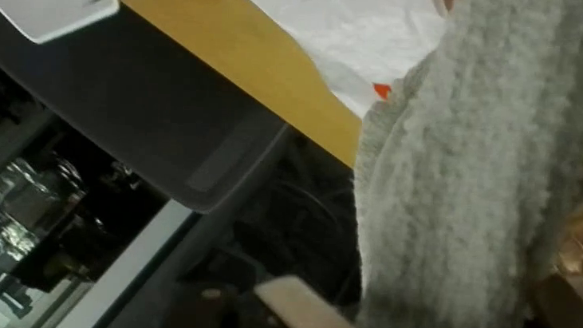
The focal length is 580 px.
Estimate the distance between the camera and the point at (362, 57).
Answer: 38.5 cm
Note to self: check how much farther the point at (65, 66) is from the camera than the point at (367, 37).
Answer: 60.0 cm
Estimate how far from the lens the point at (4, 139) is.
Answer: 413.6 cm
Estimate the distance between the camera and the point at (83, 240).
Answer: 403.6 cm
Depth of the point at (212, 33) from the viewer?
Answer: 81.8 cm
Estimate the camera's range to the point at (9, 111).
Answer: 407.6 cm
